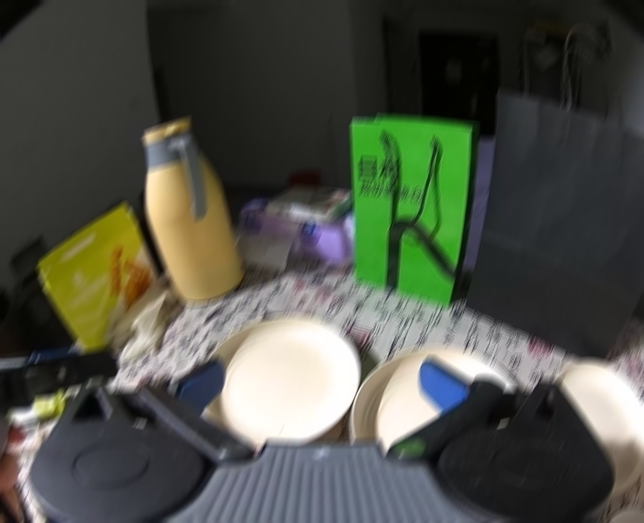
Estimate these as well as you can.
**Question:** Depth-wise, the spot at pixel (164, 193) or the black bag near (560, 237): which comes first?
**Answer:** black bag near (560, 237)

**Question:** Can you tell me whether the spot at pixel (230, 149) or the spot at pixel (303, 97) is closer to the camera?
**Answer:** spot at pixel (303, 97)

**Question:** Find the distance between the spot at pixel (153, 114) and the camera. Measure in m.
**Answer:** 2.06

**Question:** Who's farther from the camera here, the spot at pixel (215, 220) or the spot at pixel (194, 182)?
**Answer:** spot at pixel (215, 220)

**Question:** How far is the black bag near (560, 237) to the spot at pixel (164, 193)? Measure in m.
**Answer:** 0.57

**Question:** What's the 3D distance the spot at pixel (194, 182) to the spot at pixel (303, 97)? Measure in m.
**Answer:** 2.63

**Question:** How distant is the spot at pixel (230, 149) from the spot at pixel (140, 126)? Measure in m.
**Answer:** 1.23

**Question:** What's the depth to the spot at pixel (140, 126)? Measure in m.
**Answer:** 1.99

